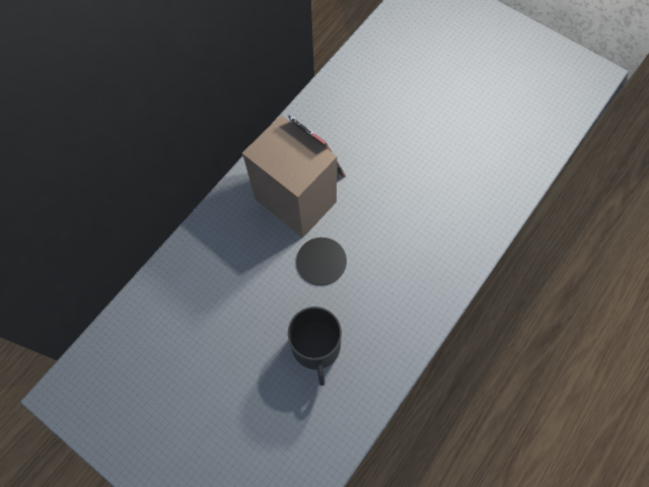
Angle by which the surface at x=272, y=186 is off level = 90 degrees
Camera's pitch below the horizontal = 69 degrees
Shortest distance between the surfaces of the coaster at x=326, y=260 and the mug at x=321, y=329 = 6.8 cm
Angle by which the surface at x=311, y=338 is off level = 0 degrees
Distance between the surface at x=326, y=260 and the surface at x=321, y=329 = 13.4 cm
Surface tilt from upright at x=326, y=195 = 0 degrees
